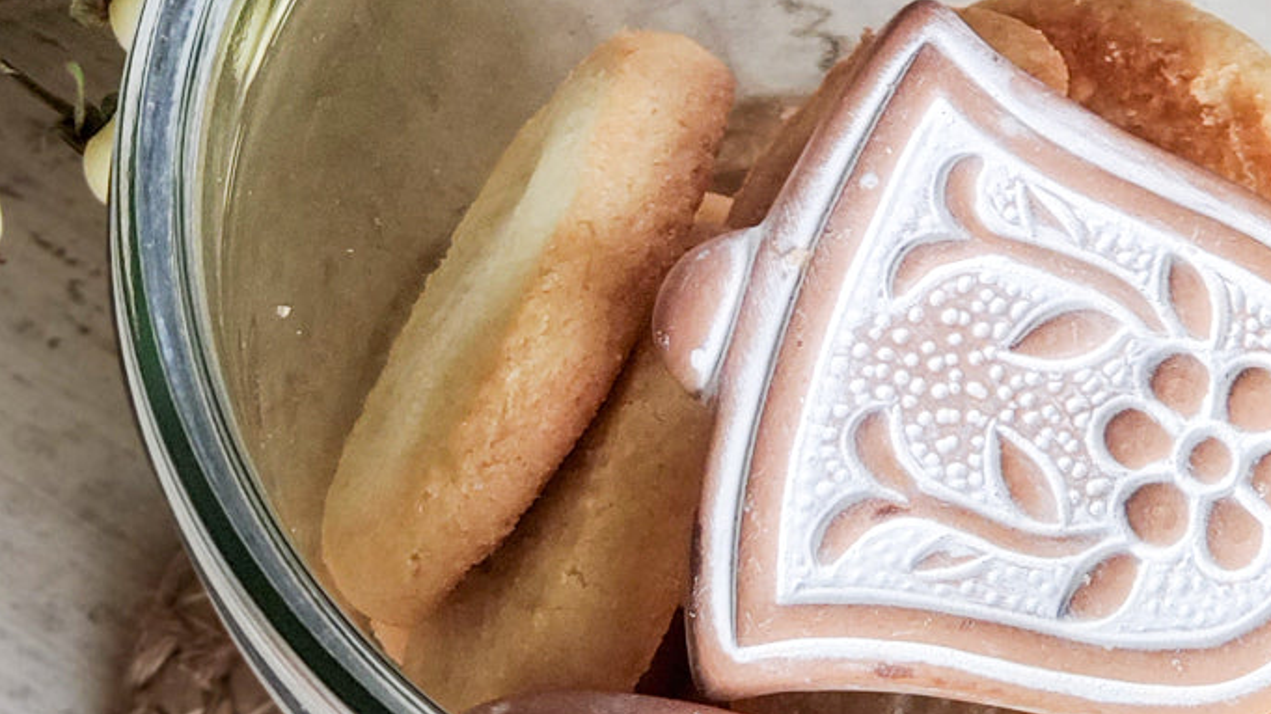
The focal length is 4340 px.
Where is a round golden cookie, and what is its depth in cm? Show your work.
Pixel: (524, 321)
Edge pixels: (356, 608), (684, 41)
Apparent span = sqrt((684 - 356)^2 + (608 - 41)^2) = 655 px
Real span: about 5.3 cm
Distance = focal length * real span / apparent span = 4340 * 5.3 / 655 = 35.1 cm
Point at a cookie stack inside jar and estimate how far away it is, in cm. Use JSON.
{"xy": [932, 508], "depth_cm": 33.1}
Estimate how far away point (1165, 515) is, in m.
0.330
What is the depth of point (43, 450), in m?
0.416
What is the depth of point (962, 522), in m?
0.331
